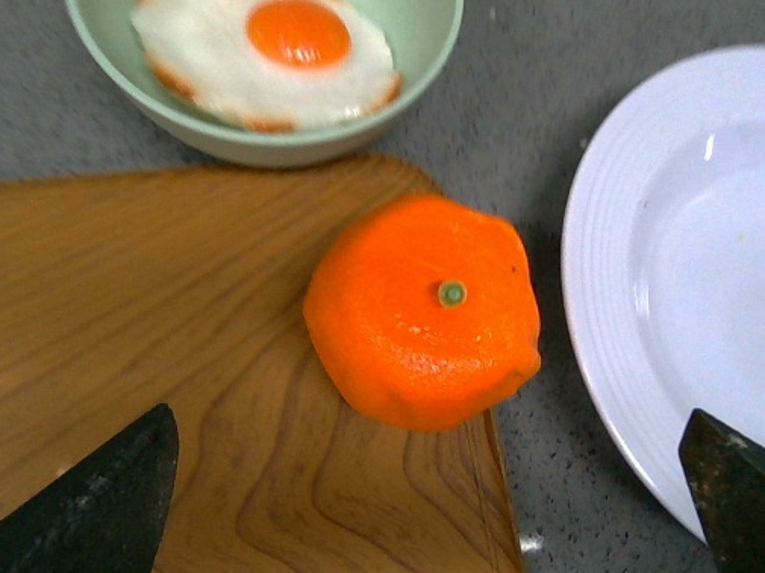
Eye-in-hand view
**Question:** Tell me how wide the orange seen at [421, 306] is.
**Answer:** 3 in

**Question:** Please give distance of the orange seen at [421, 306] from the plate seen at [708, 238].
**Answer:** 6 in

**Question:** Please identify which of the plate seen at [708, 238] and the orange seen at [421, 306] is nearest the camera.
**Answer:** The orange

